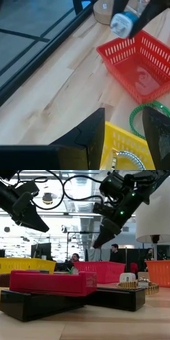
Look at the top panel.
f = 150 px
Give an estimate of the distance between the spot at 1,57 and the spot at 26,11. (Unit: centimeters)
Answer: about 127.2 cm
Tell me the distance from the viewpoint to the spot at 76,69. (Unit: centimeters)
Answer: about 36.9 cm
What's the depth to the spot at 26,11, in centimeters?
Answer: about 294.9 cm
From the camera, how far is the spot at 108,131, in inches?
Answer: about 8.1 in
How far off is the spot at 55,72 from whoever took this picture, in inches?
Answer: about 14.9 in
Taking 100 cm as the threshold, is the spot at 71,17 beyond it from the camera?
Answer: yes
